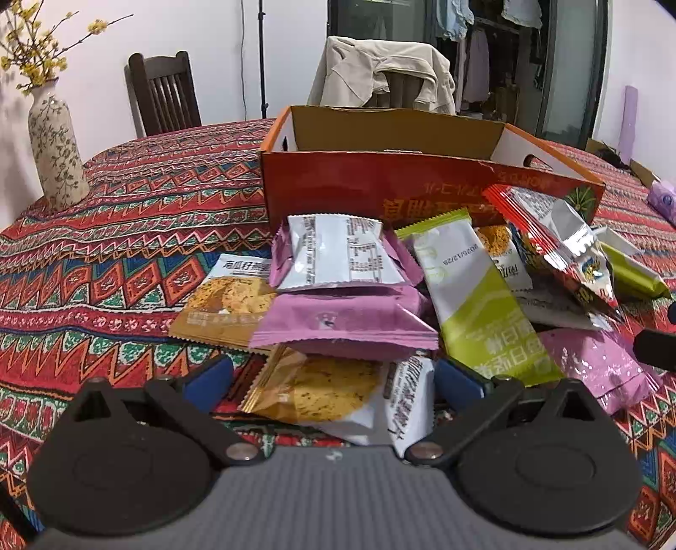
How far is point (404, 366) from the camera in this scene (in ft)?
0.42

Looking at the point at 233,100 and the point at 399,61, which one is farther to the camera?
the point at 233,100

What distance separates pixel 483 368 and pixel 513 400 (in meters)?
0.05

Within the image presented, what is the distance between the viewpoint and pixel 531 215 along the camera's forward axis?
0.14 metres

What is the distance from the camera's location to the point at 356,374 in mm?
130

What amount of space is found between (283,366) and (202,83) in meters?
1.35

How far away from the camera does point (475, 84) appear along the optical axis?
8.774ft

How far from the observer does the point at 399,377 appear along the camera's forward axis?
12.6 cm

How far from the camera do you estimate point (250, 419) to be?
130 mm

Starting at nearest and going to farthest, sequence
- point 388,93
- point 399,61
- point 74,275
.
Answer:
point 74,275, point 399,61, point 388,93

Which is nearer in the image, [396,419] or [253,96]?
[396,419]

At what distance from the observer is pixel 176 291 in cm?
19.5

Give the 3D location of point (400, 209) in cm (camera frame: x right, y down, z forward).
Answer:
(5.0, -5.6, 23.5)

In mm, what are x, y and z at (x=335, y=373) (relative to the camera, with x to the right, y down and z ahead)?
(0, 39, 131)

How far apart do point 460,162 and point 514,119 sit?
160.70 inches

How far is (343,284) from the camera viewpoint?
15.4cm

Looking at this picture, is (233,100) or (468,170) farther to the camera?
(233,100)

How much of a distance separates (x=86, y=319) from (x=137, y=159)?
415 millimetres

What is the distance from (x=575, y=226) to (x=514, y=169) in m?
0.11

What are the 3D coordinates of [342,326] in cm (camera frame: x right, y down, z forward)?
(0.3, 1.8, 12.6)

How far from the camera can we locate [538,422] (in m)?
0.06

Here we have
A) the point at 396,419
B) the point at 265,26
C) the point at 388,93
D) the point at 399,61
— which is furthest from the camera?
the point at 265,26
